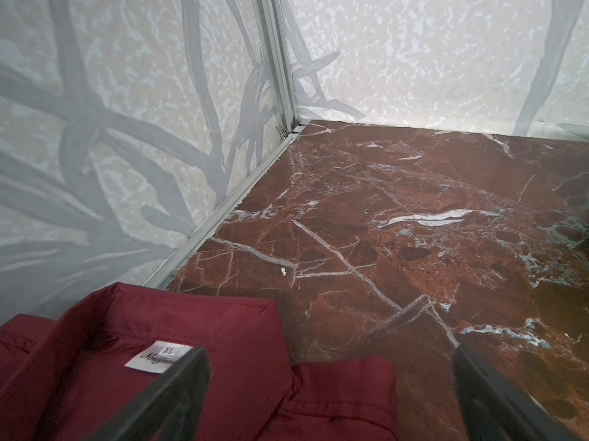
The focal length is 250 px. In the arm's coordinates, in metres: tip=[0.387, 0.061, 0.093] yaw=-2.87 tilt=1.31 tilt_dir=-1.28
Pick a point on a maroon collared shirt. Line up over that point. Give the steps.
Maroon collared shirt: at (131, 363)
Spot straight below the gripper: (337, 400)
Gap right in the image ≈ -0.125 m
Gap up in the image ≈ 0.022 m
Image right, in the arm's axes = (cos(yaw), sin(yaw)) = (cos(-2.87), sin(-2.87)) = (-0.963, -0.268)
Image up, in the arm's axes = (-sin(yaw), cos(yaw)) = (0.268, -0.963)
Move = gap right * image right + gap up * image up = -0.125 * (-0.963, -0.268) + 0.022 * (0.268, -0.963) = (0.126, 0.012) m
Target = tip + move = (0.387, 0.061) + (0.126, 0.012) = (0.513, 0.073) m
Distance to move = sqrt(0.126^2 + 0.012^2) = 0.127 m
Lined up before the move (within 0.02 m)? 0.127 >= 0.02, so no
